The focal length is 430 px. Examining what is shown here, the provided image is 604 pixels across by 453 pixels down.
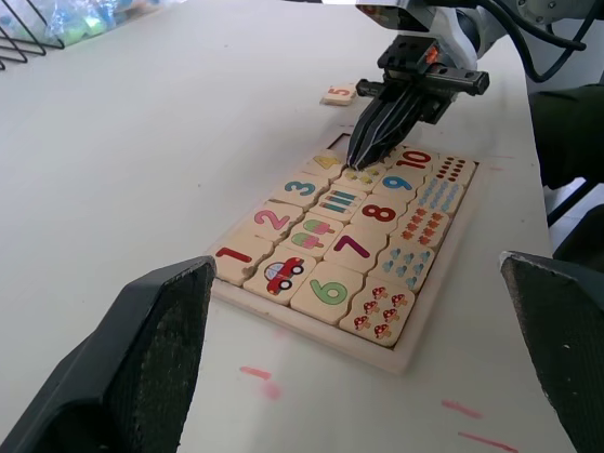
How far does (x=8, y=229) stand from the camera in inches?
10.80

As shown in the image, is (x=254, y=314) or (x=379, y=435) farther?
(x=254, y=314)

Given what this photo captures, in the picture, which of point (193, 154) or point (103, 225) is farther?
point (193, 154)

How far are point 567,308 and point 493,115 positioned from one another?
0.36 metres

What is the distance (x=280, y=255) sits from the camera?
0.24 metres

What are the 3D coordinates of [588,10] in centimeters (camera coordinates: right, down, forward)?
(21.4, -16.2, 30.7)

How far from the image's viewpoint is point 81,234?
0.27 meters

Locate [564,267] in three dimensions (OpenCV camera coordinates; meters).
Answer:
(0.051, 0.008, 0.081)

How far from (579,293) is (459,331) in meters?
0.14

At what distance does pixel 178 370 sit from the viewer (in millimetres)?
78

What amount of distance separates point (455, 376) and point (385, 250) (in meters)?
0.08

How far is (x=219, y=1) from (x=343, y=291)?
71.4 cm

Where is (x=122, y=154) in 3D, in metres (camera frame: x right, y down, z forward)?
(-0.143, -0.058, 0.347)

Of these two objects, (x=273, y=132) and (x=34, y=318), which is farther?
(x=273, y=132)

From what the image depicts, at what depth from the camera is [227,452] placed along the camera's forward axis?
0.17 metres

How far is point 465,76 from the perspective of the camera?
286mm

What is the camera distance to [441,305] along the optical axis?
0.22m

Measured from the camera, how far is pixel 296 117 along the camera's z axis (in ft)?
1.28

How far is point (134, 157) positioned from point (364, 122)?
0.18 m

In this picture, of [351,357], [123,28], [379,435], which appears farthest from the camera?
[123,28]

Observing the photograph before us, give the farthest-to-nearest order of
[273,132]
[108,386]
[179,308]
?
1. [273,132]
2. [179,308]
3. [108,386]

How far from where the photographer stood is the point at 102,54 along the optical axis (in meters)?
0.54
